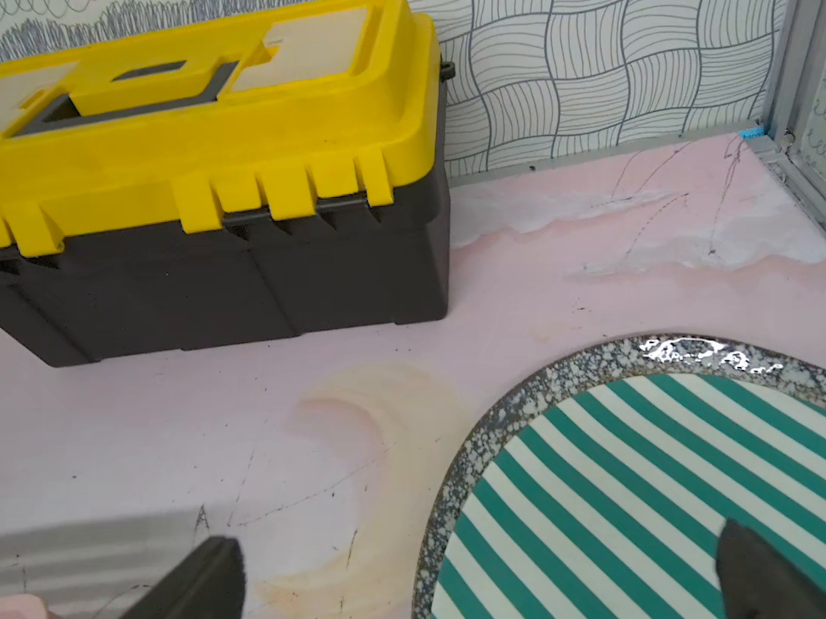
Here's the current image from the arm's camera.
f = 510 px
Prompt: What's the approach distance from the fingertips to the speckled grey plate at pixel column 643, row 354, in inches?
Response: ~7.8 inches.

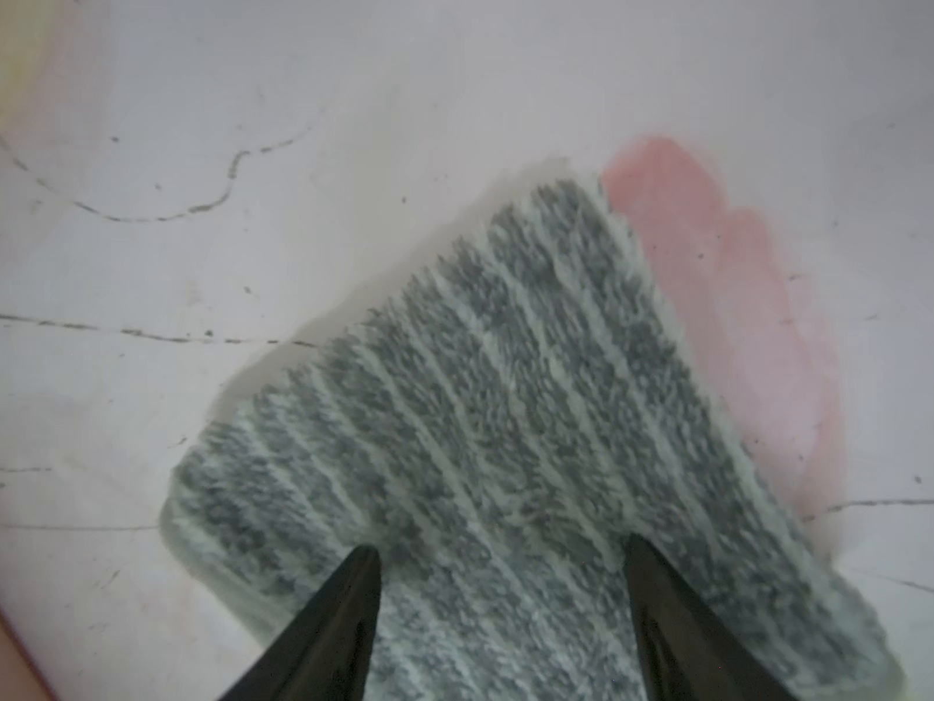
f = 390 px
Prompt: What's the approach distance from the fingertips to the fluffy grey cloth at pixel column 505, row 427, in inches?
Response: ~0.7 inches.

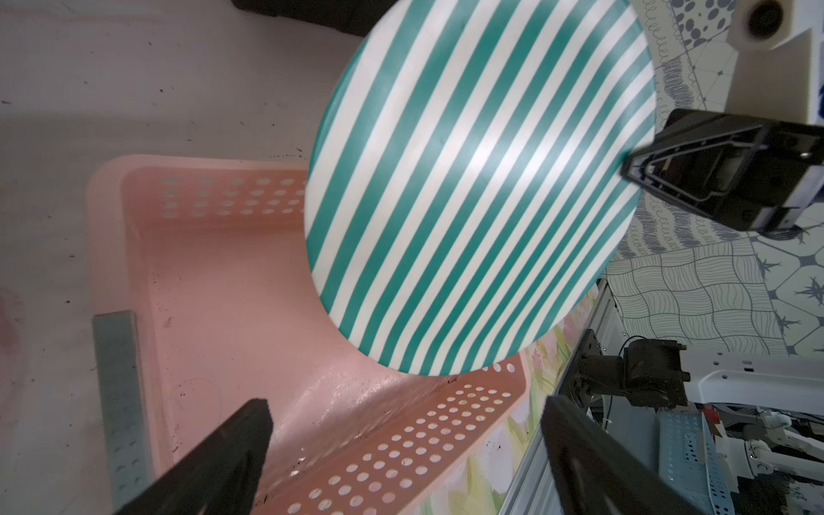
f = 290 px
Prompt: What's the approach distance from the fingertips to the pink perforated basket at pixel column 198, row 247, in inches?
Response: ~4.8 inches.

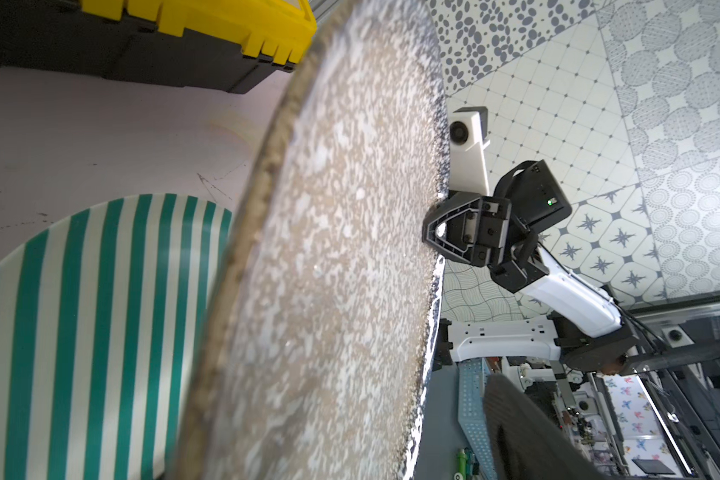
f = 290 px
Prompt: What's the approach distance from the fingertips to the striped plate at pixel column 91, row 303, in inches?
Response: ~3.9 inches.

